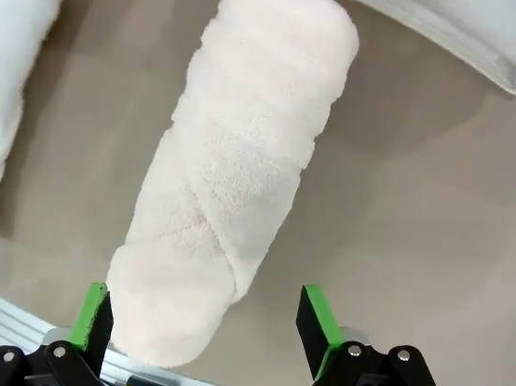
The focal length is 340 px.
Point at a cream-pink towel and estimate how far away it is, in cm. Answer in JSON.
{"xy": [237, 167], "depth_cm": 14.1}
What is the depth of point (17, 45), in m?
0.157
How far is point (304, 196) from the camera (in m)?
0.207
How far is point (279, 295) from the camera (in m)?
0.229
